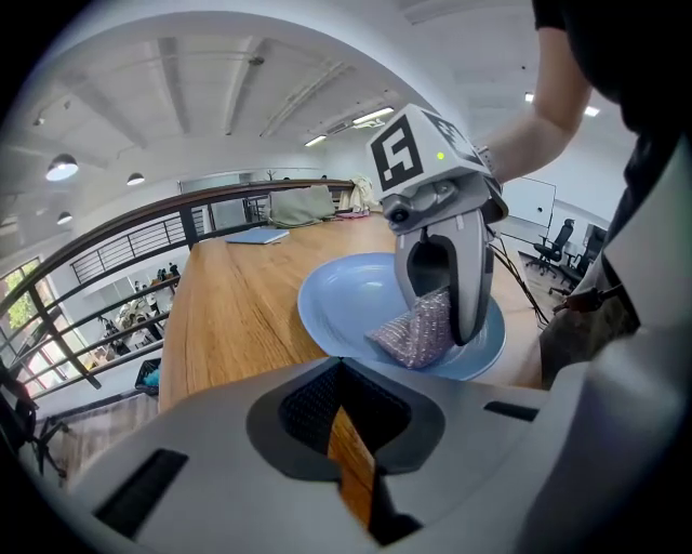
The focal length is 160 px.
depth at point (225, 311) ... 20 cm
range point (310, 352) to the plate seen at (347, 299) ... 9 cm
more distant: point (257, 273) or the plate seen at (347, 299) ... Point (257, 273)
